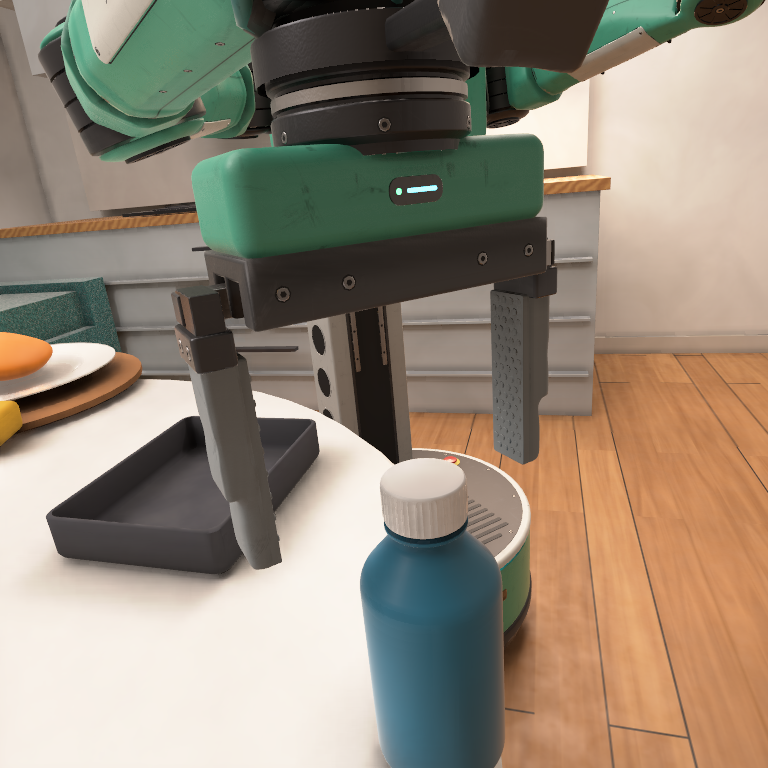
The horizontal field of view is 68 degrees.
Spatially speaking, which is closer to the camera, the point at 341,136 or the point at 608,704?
the point at 341,136

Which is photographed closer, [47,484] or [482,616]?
[482,616]

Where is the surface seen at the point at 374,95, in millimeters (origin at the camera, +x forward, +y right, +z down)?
(152, -3, -78)

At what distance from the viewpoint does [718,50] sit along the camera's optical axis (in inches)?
95.55

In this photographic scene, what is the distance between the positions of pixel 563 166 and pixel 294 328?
1463mm

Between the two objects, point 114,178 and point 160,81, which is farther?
point 114,178

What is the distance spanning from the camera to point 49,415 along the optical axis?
0.654 metres

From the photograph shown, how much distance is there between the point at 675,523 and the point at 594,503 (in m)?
0.218

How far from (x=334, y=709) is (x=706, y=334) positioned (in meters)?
3.070

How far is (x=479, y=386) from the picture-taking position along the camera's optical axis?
7.669 ft

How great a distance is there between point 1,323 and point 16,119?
1.934 metres

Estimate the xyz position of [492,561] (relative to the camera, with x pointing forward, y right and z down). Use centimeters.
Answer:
(21.8, 4.2, 6.9)

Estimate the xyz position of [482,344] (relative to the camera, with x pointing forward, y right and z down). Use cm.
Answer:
(227.2, 39.7, -15.9)

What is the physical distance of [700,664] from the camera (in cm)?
112.0

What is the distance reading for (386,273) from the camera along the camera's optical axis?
6.80 inches

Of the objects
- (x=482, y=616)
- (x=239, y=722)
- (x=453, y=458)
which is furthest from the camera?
(x=453, y=458)

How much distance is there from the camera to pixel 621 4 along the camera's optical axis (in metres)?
0.782

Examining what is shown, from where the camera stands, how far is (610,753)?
96.8 centimetres

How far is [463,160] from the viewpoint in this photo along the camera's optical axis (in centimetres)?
17.5

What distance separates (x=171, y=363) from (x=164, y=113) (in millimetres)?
2503

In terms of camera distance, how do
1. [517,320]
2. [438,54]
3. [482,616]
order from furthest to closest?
[517,320] > [482,616] > [438,54]

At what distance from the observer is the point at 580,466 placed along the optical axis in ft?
6.210

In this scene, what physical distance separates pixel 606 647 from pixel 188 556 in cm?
109.6
